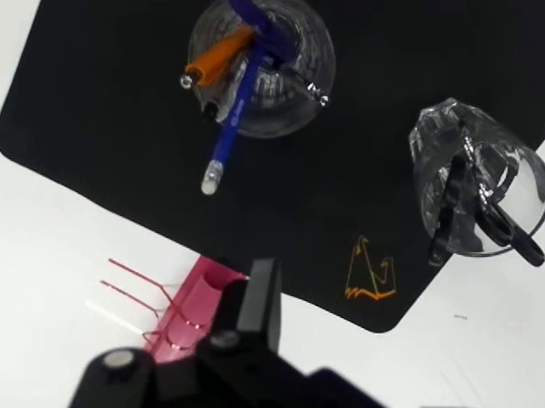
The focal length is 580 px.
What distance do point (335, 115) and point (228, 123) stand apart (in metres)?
0.151

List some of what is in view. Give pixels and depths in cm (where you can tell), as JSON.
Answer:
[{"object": "blue pencil", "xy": [237, 109], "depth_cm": 32.0}, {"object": "faceted clear glass tumbler", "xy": [438, 132]}]

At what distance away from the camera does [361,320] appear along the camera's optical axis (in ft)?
1.723

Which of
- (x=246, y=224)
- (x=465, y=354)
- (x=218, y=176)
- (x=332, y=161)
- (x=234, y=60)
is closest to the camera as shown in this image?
(x=218, y=176)

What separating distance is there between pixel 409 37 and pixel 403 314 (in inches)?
9.69

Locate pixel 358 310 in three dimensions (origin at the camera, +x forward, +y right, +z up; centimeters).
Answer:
(52.2, 7.8, -9.7)

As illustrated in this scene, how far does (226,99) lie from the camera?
1.053ft

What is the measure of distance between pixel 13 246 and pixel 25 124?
0.114m

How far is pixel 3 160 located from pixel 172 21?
178 millimetres

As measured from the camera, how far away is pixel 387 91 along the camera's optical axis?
1.416 feet

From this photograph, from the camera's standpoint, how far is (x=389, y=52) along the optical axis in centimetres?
41.9

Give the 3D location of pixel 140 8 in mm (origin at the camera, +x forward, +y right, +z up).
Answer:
(420, -91, 137)

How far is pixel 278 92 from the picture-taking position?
1.229 ft

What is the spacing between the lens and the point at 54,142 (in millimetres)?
469

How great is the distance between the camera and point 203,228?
495 millimetres

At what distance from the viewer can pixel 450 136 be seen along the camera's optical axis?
350mm

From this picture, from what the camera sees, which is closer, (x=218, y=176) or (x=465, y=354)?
(x=218, y=176)

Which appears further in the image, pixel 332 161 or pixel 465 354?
pixel 465 354
